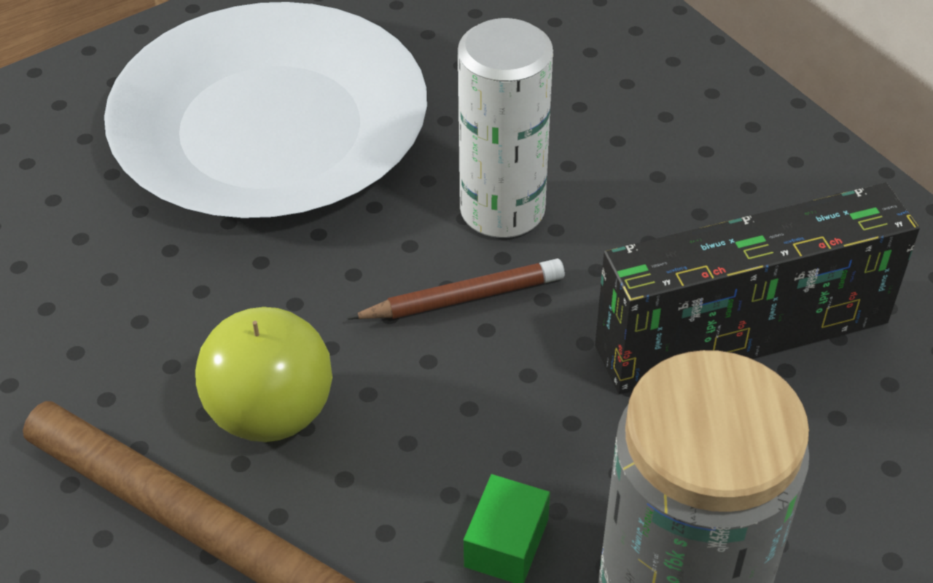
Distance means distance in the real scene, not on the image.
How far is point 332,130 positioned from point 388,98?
1.69 inches

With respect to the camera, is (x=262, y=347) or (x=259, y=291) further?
(x=259, y=291)

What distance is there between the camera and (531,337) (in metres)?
0.838

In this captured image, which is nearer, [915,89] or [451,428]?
[451,428]

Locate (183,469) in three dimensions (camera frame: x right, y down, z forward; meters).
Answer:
(-0.153, 0.096, 0.780)

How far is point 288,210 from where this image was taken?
0.874 meters

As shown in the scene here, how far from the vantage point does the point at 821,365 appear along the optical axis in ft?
2.702

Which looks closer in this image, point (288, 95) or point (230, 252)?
point (230, 252)

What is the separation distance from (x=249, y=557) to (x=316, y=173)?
0.293 meters

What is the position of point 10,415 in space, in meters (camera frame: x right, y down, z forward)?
(-0.254, 0.069, 0.804)

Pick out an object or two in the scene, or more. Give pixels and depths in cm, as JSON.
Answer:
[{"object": "box", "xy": [754, 283], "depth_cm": 77.2}, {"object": "plate", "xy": [265, 109], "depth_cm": 96.3}]

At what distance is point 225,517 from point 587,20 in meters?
0.478

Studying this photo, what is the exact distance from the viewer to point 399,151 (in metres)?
0.908

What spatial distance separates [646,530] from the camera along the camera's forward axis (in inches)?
24.49

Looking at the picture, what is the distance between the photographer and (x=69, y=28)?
7.760 ft

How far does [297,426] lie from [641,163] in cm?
30.5

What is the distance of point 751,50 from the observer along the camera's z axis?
1.223m

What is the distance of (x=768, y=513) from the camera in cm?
60.1
